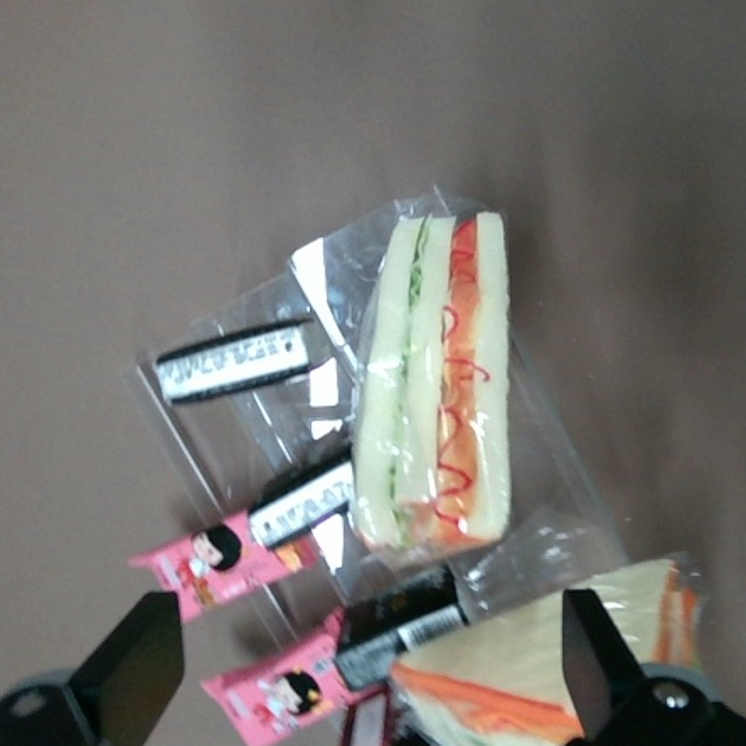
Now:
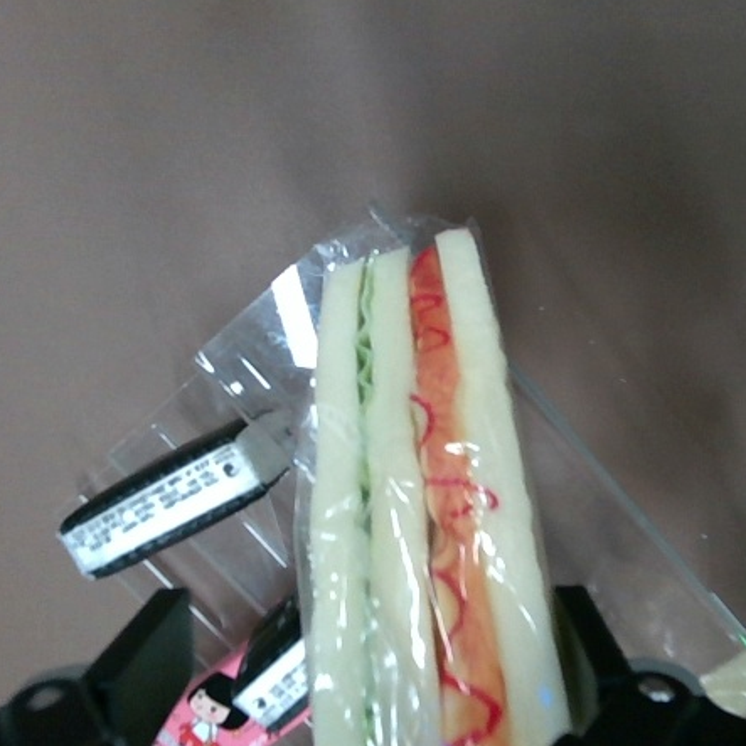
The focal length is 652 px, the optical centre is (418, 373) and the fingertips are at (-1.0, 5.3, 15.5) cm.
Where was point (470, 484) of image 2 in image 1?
[474, 364]
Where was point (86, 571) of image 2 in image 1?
[167, 398]
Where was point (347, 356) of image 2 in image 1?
[404, 275]
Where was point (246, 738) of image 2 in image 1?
[229, 580]
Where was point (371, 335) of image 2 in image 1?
[422, 267]
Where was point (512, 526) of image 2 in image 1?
[496, 393]
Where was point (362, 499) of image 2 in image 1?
[403, 360]
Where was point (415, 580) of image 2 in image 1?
[432, 408]
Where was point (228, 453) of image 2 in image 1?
[291, 334]
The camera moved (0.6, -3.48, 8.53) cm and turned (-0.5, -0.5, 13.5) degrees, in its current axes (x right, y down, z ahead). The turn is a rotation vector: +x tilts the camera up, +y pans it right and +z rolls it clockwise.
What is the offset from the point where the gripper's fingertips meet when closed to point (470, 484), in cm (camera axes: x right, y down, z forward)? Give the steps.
Match in image 1: (474, 364)
Lens distortion: small
Without the rotation = (474, 364) rotated by (0.5, 0.5, -13.5) degrees = (475, 345)
Shift in y = 345 - 484 = -139 px
Pixels from centre = 345 - 373 = -28 px
Depth = (focal length * move down - pixels from centre * move ahead) / shift = (652 * (-3.48) - (-28) * 8.53) / (-139) = (-2268.96 - (-238.84)) / (-139) = -2030.12 / (-139) = 14.6 cm
Right of the camera = (x - centre x) * depth / focal length = (470 - 418) * 14.6 / 652 = 1.2 cm
Down from the camera = (y - centre y) * depth / focal length = (484 - 373) * 14.6 / 652 = 2.5 cm
From the fingertips = (right, down, depth) - fingertips = (1.2, 2.5, 14.6) - (-1.0, 5.3, 15.5) = (2.2, -2.8, -0.9) cm
Between the fingers? no
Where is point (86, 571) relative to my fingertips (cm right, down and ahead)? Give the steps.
Match in image 1: (167, 398)
Lens distortion: small
Without the rotation = (167, 398) rotated by (0.5, 0.5, -13.5) degrees = (186, 449)
Shift in y = 449 - 571 = -122 px
Pixels from centre = 449 - 373 = 76 px
Depth = (focal length * move down - pixels from centre * move ahead) / shift = (652 * (-3.48) - 76 * 8.53) / (-122) = (-2268.96 - 648.28) / (-122) = -2917.24 / (-122) = 23.9 cm
Right of the camera ≈ -12.3 cm
Down from the camera ≈ 7.4 cm
From the fingertips = (right, down, depth) - fingertips = (-12.3, 7.4, 23.9) - (-1.0, 5.3, 15.5) = (-11.3, 2.1, 8.4) cm
Between the fingers? no
